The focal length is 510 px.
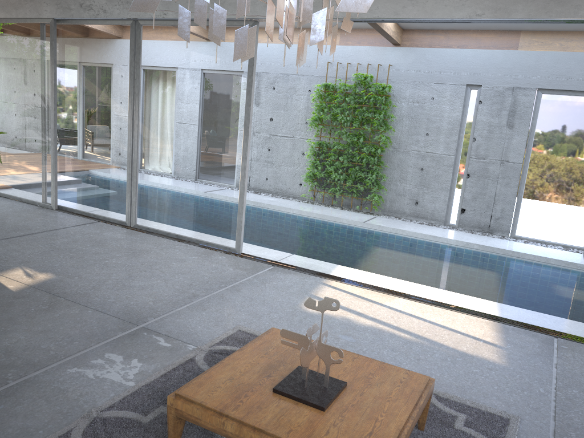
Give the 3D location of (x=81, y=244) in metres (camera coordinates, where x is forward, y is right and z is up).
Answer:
(6.02, -2.50, -0.31)

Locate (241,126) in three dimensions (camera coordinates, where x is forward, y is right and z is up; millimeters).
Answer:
(5975, -596, 1088)

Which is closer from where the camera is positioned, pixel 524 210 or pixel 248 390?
pixel 248 390

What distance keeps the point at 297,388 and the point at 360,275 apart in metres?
3.30

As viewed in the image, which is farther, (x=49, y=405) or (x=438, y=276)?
(x=438, y=276)

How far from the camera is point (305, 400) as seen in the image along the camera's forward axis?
8.35 ft

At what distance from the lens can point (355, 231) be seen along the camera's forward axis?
8331mm

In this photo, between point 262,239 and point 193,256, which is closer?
point 193,256

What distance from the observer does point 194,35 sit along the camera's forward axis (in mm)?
6100

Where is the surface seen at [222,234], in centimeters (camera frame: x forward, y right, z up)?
(633, -87, -20)

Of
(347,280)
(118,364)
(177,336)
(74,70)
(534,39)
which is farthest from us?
(534,39)

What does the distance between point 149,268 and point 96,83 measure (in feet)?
10.2

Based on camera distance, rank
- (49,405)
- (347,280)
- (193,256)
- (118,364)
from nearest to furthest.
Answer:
(49,405) → (118,364) → (347,280) → (193,256)

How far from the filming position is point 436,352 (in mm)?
4059

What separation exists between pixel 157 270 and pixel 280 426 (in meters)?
3.35

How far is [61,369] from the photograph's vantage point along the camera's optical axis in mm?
3311

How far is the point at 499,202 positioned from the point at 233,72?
5212 mm

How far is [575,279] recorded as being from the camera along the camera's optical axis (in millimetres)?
6763

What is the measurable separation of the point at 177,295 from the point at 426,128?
597cm

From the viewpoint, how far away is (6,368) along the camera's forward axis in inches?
128

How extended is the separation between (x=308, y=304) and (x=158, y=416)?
112cm

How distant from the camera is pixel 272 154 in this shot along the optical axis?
34.7 feet

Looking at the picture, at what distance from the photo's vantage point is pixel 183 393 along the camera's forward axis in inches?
100
